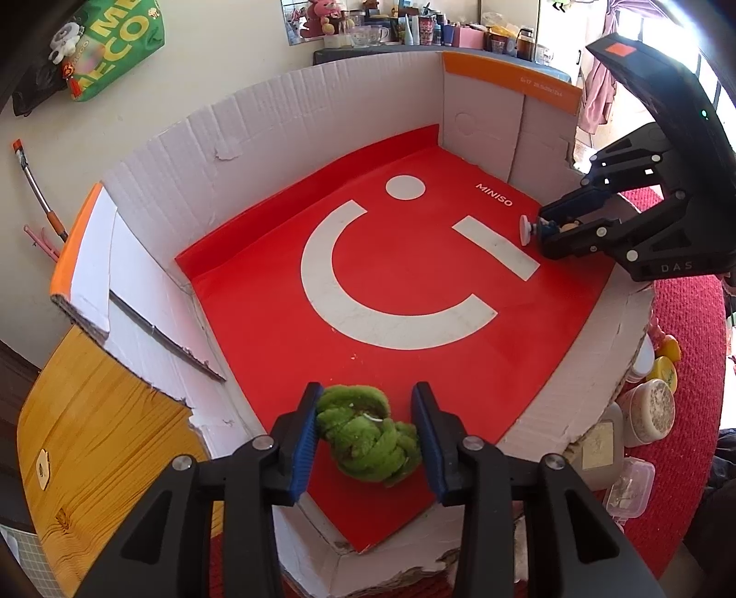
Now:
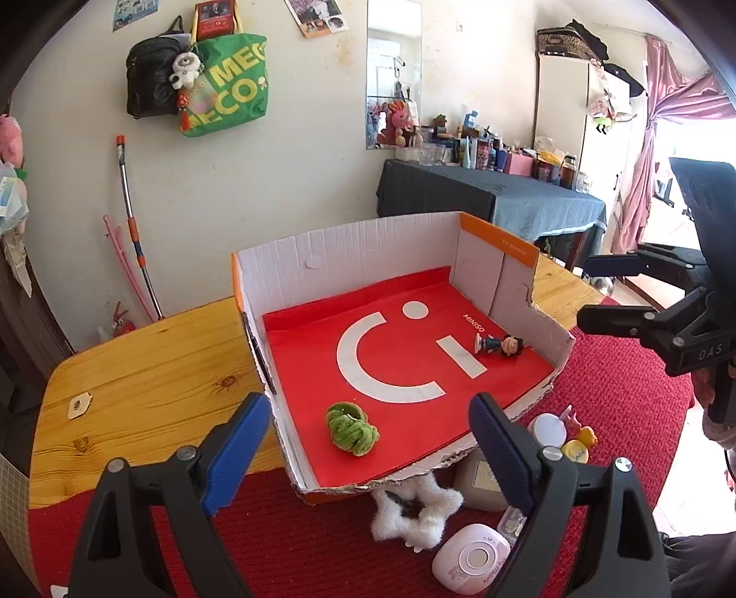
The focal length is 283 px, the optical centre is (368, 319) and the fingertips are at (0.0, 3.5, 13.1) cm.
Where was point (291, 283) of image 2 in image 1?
[202, 192]
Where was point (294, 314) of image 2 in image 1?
[222, 239]
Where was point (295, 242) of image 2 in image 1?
[190, 126]
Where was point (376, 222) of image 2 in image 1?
[320, 69]
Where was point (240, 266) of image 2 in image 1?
[110, 198]
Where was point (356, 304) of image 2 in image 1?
[315, 197]
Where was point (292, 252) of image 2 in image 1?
[190, 144]
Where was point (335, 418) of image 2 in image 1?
[340, 425]
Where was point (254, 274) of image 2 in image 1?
[137, 201]
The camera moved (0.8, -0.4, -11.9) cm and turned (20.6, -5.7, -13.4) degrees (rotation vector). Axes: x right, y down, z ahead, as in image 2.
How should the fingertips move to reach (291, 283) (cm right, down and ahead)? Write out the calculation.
Match in image 1: (202, 192)
Lens distortion: too large to triangulate
Estimated depth ≈ 29.3 cm
Right of the camera ≈ -8.2 cm
Down from the camera ≈ -3.9 cm
From the fingertips = (right, down, depth) - fingertips = (-8.2, -3.9, 29.3) - (0.0, 3.5, 13.1) = (-8.2, -7.4, 16.2) cm
Between the fingers? no
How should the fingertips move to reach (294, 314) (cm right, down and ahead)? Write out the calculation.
Match in image 1: (222, 239)
Lens distortion: too large to triangulate
Estimated depth ≈ 30.8 cm
Right of the camera ≈ -8.3 cm
Down from the camera ≈ -0.5 cm
From the fingertips = (right, down, depth) - fingertips = (-8.3, -0.5, 30.8) - (0.0, 3.5, 13.1) = (-8.3, -4.0, 17.7) cm
Between the fingers? no
